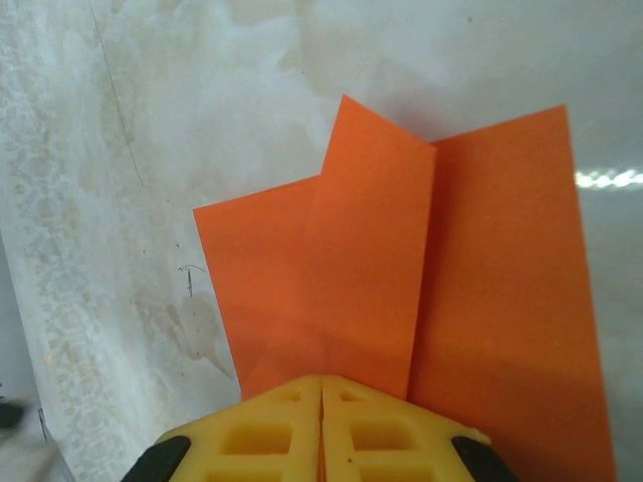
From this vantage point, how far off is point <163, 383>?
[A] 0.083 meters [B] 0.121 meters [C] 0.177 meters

C

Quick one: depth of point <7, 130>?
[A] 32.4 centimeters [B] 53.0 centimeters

A

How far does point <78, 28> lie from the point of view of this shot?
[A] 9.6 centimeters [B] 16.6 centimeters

B

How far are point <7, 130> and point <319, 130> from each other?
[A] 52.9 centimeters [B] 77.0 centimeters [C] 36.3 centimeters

C

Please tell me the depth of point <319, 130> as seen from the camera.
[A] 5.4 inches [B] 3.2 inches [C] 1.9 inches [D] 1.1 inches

B

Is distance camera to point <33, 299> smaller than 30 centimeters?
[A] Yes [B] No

B

